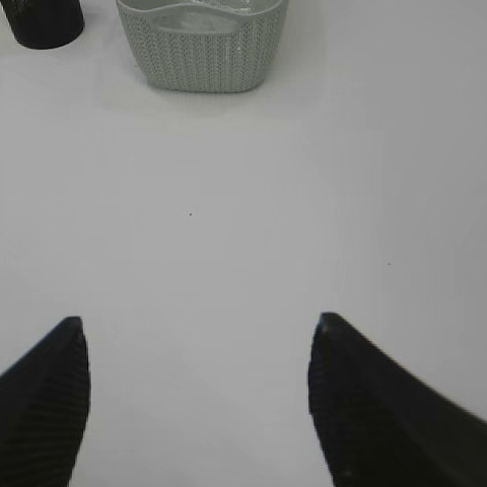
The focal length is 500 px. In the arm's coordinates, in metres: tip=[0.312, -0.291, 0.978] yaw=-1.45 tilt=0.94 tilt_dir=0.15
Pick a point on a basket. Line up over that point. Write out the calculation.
Basket: at (204, 46)
Going straight down, the gripper lands at: (203, 437)
Error right in the picture ~ 0.007 m
Error up in the picture ~ 0.305 m
Picture right, in the arm's axes = (cos(yaw), sin(yaw)) = (cos(-1.45), sin(-1.45)) = (0.121, -0.993)
Picture up, in the arm's axes = (-sin(yaw), cos(yaw)) = (0.993, 0.121)
Move = error right * picture right + error up * picture up = 0.007 * (0.121, -0.993) + 0.305 * (0.993, 0.121) = (0.304, 0.030) m
Target = tip + move = (0.312, -0.291) + (0.304, 0.030) = (0.616, -0.261) m
Distance to move = sqrt(0.304**2 + 0.030**2) = 0.305 m
Lined up already (within 0.02 m)? 0.305 >= 0.02, so no
